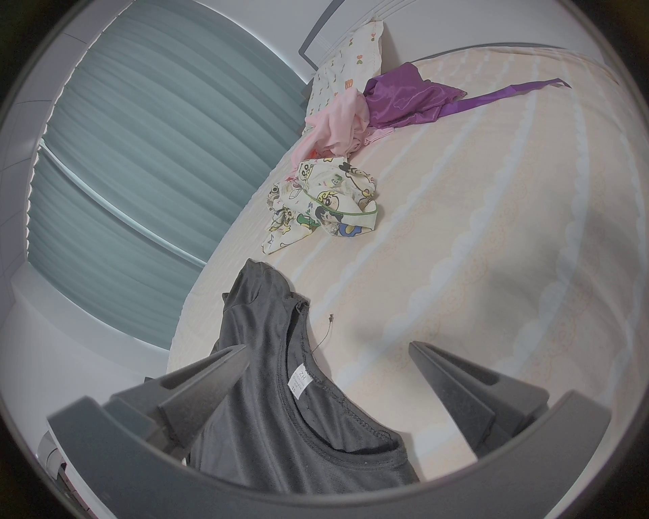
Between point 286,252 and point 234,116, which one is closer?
point 286,252

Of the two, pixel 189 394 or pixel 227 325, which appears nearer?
pixel 189 394

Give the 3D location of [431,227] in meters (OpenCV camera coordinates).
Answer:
(0.100, -0.030, 0.146)

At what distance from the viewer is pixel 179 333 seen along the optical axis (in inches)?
31.44

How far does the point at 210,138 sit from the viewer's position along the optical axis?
1.015m

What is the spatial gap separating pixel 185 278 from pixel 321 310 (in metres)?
1.845

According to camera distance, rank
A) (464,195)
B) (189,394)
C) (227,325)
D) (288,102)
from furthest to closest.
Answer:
(288,102)
(227,325)
(464,195)
(189,394)

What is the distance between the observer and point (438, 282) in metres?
0.120

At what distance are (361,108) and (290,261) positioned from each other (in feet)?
1.071

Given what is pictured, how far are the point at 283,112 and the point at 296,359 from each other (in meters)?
1.654

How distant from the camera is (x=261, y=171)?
130.6cm

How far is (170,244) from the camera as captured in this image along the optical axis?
123.1cm

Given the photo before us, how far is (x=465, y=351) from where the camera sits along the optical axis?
0.278 ft

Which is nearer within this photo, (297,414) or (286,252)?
(297,414)

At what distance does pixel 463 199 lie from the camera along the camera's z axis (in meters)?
0.132

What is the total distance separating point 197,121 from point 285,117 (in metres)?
0.693

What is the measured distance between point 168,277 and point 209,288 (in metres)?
1.242

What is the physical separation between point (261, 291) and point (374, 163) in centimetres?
29.1

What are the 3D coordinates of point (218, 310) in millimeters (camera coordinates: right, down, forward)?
(-298, 142, 438)

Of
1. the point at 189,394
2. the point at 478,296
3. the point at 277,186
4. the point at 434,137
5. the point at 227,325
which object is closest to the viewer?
the point at 189,394

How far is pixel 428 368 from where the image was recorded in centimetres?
6.9

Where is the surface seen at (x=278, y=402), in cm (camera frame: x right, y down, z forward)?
(-5.0, 15.4, 15.4)

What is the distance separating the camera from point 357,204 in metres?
0.201
